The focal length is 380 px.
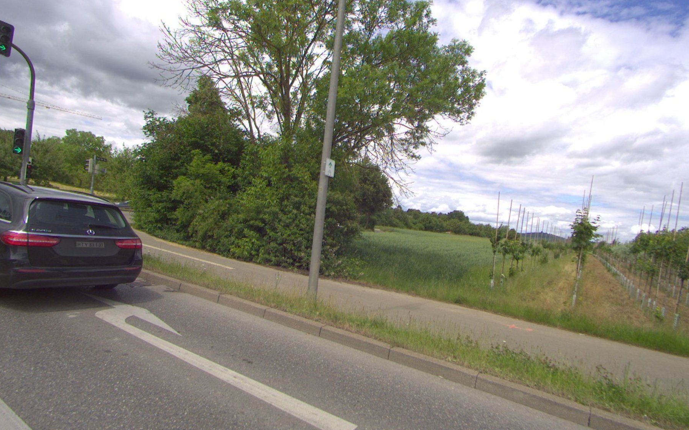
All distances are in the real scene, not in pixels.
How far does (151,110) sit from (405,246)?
18.5 metres

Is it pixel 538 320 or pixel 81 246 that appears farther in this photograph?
pixel 538 320

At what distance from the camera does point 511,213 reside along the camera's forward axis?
15.1 m

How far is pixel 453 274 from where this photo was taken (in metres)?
16.5

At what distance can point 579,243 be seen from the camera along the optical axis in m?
13.0

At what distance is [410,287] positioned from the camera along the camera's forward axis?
40.6 ft

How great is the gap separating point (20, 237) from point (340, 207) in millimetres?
9917

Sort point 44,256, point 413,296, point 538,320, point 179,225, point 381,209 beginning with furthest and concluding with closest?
point 381,209, point 179,225, point 413,296, point 538,320, point 44,256

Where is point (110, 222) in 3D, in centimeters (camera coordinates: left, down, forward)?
(356, 11, 573)

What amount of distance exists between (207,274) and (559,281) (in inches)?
910

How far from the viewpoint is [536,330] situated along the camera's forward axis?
30.0 feet

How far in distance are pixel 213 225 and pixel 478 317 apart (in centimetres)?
933

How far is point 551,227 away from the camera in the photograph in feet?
99.2

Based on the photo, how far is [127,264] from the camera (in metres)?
5.05

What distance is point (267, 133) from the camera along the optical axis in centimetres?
1971

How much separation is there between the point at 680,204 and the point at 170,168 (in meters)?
20.0

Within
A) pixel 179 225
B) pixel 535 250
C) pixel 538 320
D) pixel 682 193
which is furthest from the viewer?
pixel 535 250

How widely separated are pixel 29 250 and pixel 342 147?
13.9m

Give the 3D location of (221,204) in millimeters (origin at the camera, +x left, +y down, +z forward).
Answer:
(4637, -384, 14167)

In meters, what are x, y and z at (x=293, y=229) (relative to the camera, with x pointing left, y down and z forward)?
(1.77, 0.48, 13.00)

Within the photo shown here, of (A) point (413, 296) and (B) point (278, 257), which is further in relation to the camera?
(B) point (278, 257)

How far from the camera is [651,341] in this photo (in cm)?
898

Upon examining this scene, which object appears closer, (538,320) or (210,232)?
(538,320)
